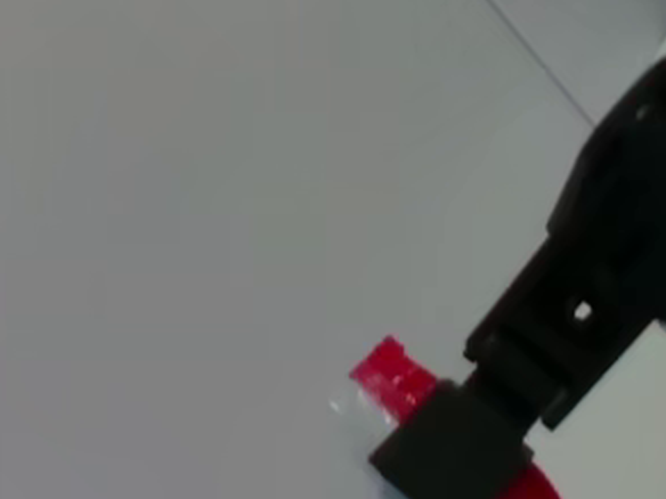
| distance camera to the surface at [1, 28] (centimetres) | 56.2 |
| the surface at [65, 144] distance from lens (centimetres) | 56.6 |
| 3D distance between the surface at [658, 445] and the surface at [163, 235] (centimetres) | 24.6 |
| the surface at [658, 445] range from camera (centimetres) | 65.0 |
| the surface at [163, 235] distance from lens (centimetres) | 58.7 |
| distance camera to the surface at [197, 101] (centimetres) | 62.4 |
